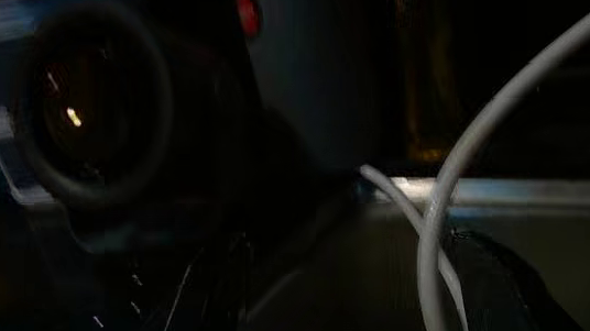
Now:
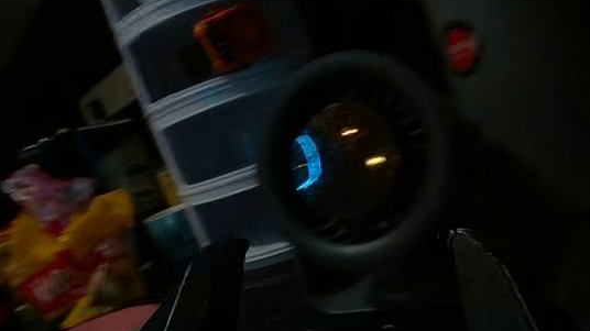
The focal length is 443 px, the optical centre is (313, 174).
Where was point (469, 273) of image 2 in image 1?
on the gripper
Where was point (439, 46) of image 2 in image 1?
[235, 6]
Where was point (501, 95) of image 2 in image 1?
[281, 62]
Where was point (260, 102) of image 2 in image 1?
hidden
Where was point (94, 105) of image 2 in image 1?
out of view
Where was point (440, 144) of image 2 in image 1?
[170, 102]
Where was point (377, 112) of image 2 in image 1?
[124, 63]
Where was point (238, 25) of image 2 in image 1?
out of view
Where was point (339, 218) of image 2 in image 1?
[89, 161]
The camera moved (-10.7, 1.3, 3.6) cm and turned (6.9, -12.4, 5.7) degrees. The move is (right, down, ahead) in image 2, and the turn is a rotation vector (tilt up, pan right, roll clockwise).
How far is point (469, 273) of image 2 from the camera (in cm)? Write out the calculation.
Match in image 1: it moves with the camera, so can't triangulate
Depth by eye ≈ 9.6 cm
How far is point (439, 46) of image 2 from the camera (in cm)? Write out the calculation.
Match in image 1: (235, 6)
Lens distortion: small
With the camera's turn undone = (235, 6) rotated by (-6.9, 12.4, -5.7) degrees = (320, 70)
Shift in x = 320 - 439 = -119 px
Pixels from centre = 320 - 313 = 7 px
Depth = (focal length × move right - pixels from centre × move ahead) / shift = (443 × (-10.7) - 7 × 3.6) / (-119) = (-4740.1 - 25.2) / (-119) = -4765.3 / (-119) = 40.0 cm
